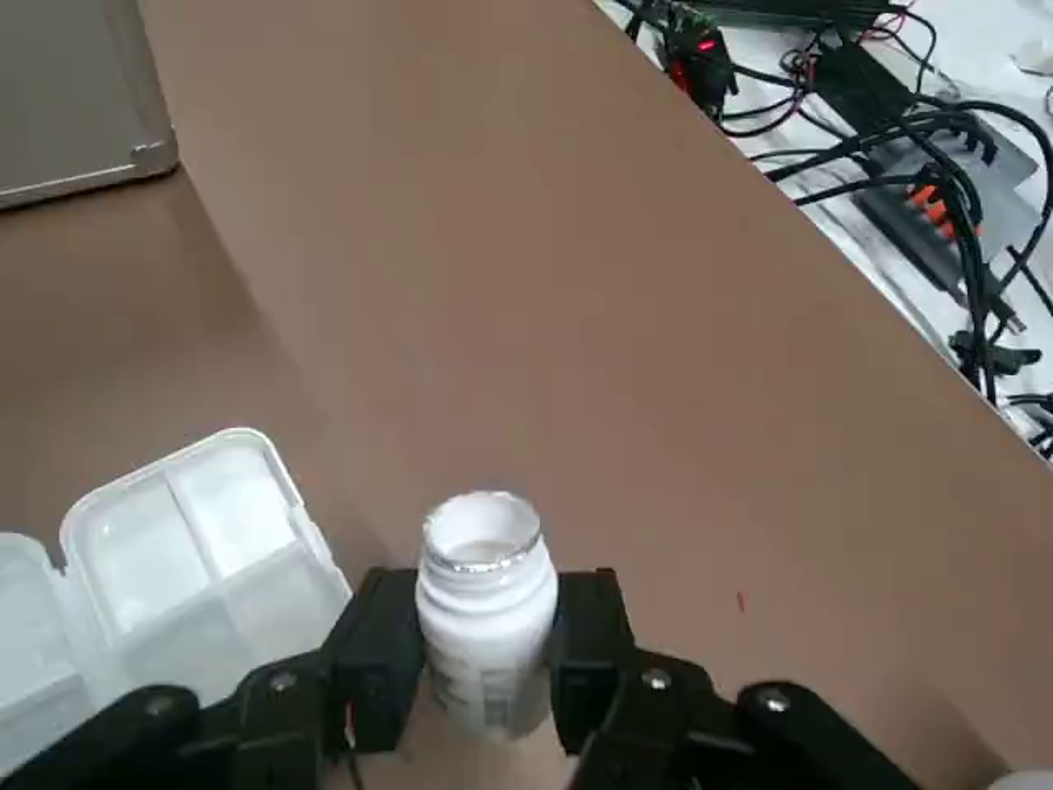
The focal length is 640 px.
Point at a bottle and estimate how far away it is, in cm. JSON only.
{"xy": [487, 588], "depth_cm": 11.6}
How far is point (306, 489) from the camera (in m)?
0.260
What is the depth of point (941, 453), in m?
0.358
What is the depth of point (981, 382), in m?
0.406
